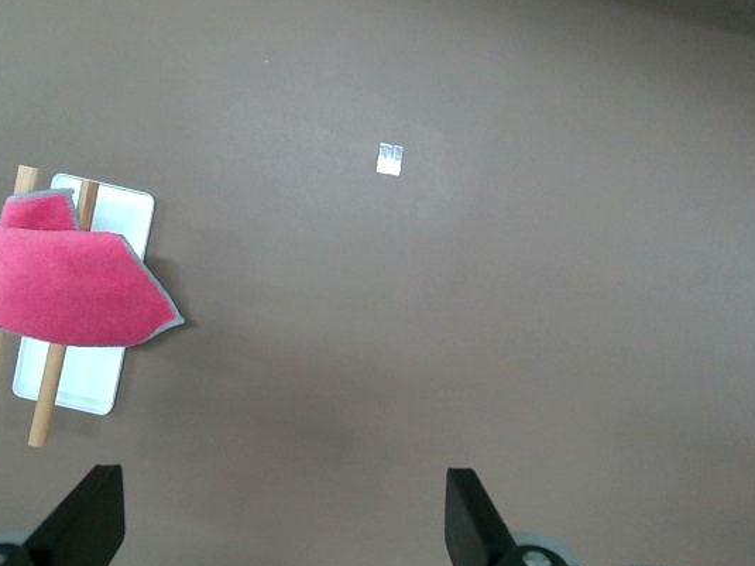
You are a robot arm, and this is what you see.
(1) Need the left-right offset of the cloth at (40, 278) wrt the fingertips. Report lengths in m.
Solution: left by 0.213 meters
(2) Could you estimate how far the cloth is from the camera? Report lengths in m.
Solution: about 0.430 meters
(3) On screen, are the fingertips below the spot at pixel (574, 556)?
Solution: no
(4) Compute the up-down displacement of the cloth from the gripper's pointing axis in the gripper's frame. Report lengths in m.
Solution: up by 0.033 meters
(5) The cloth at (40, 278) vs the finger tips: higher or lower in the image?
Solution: higher
